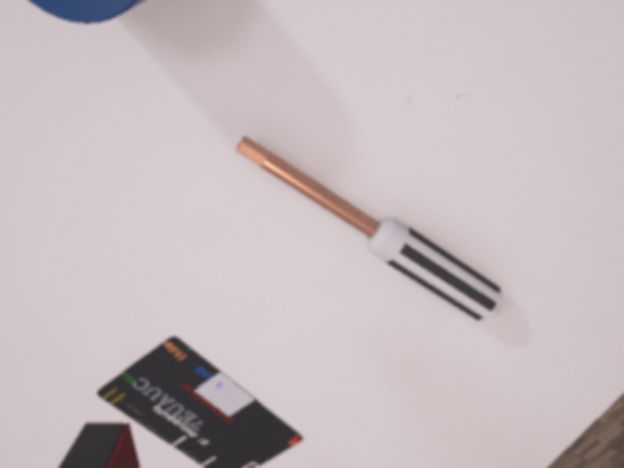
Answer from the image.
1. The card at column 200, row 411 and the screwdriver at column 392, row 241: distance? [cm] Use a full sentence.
The real-world distance between the card at column 200, row 411 and the screwdriver at column 392, row 241 is approximately 13.3 cm.
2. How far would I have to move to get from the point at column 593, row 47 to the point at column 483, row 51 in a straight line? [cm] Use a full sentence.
The actual distance between the point at column 593, row 47 and the point at column 483, row 51 is close to 3.6 cm.
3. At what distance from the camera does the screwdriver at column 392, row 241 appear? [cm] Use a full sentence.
Relative to the camera, the screwdriver at column 392, row 241 sits at a depth of 21.3 cm.
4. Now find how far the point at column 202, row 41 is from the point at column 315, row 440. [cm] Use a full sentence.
The point at column 202, row 41 lies at a distance from the point at column 315, row 440 of about 19.1 cm.
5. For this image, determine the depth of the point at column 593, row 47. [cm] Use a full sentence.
The distance between the lens and the point at column 593, row 47 is 19.2 cm.
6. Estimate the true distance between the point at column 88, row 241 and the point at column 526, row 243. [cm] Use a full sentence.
The real-world distance between the point at column 88, row 241 and the point at column 526, row 243 is approximately 17.1 cm.
